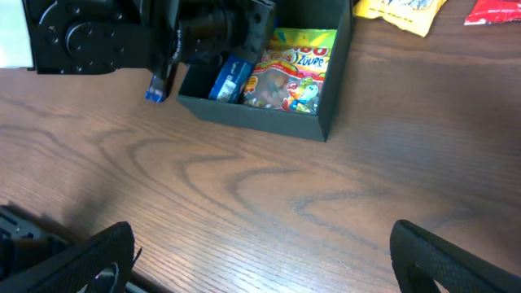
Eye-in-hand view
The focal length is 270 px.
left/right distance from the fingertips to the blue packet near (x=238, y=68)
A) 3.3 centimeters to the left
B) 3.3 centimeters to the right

A

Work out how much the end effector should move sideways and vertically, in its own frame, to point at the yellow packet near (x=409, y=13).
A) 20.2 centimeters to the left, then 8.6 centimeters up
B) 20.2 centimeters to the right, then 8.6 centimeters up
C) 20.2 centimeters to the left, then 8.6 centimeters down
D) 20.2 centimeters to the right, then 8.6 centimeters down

B

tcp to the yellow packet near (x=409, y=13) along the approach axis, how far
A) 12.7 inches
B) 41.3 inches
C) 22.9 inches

A

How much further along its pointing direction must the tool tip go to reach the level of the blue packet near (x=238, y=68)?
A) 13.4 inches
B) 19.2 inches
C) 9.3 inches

A

